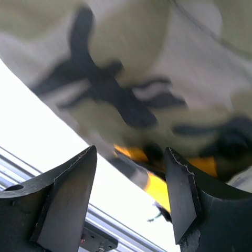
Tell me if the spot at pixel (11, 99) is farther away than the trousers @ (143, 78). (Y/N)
Y
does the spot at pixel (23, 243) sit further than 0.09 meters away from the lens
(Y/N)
N
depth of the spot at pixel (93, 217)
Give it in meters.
I'd estimate 0.335 meters.
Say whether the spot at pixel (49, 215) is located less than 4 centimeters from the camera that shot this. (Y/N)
N
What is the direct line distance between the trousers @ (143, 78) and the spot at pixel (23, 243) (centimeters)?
Around 13.3 centimeters.
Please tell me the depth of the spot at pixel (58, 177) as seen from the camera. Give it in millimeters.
It's 89 millimeters away.
